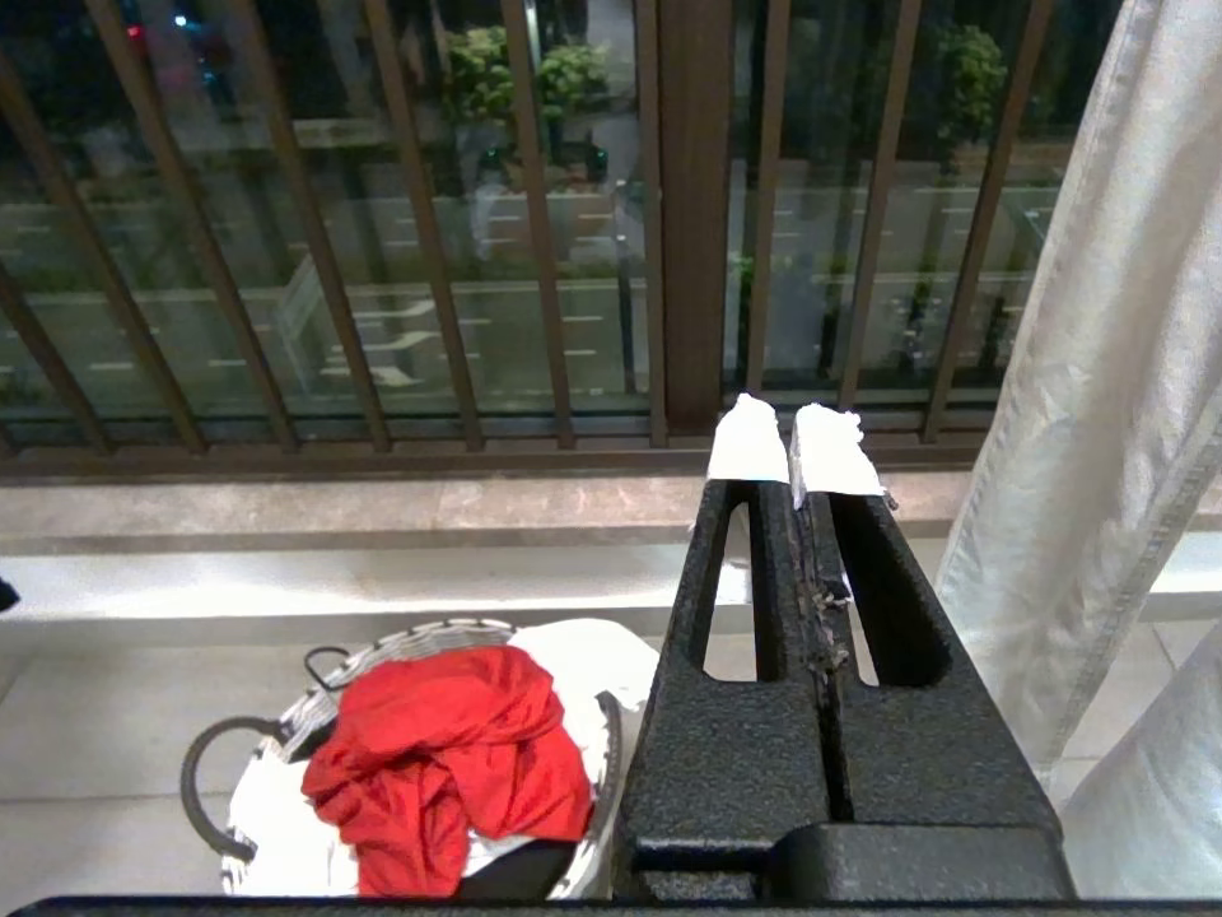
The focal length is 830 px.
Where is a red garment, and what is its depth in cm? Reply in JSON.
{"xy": [447, 755], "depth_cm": 71.1}
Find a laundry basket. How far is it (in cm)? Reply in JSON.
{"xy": [294, 734], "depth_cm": 84.1}
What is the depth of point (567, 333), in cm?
104.8
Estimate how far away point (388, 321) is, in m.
1.018
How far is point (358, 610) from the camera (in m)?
1.230
